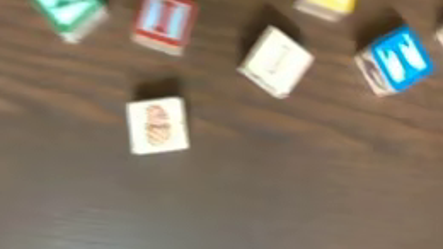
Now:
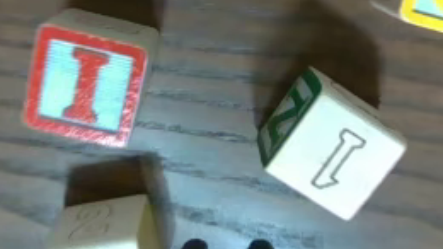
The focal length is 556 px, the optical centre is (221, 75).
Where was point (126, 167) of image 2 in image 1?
[168, 84]
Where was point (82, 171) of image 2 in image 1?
[143, 86]
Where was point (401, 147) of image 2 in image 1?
[309, 57]
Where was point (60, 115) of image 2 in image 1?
[151, 30]
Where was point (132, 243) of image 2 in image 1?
[178, 98]
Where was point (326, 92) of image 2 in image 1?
[274, 28]
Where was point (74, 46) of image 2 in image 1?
out of view
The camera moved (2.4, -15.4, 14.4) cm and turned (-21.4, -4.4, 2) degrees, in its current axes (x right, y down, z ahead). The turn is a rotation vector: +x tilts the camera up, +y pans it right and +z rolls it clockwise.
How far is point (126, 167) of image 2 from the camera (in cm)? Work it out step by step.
Match in image 1: (168, 84)
Lens distortion: small
Without the rotation = (168, 84) rotated by (21.4, 4.4, -2) degrees = (206, -131)
Shift in y = -131 - 167 = -298 px
Pixels from centre = -131 - 75 = -206 px
Depth = (focal length × move down - pixels from centre × move ahead) / shift = (556 × (-15.4) - (-206) × 14.4) / (-298) = (-8562.4 - (-2966.4)) / (-298) = -5596 / (-298) = 18.8 cm
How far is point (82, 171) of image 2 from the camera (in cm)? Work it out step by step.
Match in image 1: (143, 86)
Lens distortion: small
Without the rotation = (143, 86) rotated by (21.4, 4.4, -2) degrees = (180, -127)
Shift in y = -127 - 171 = -298 px
Pixels from centre = -127 - 75 = -202 px
Depth = (focal length × move down - pixels from centre × move ahead) / shift = (556 × (-15.4) - (-202) × 14.4) / (-298) = (-8562.4 - (-2908.8)) / (-298) = -5653.6 / (-298) = 19.0 cm
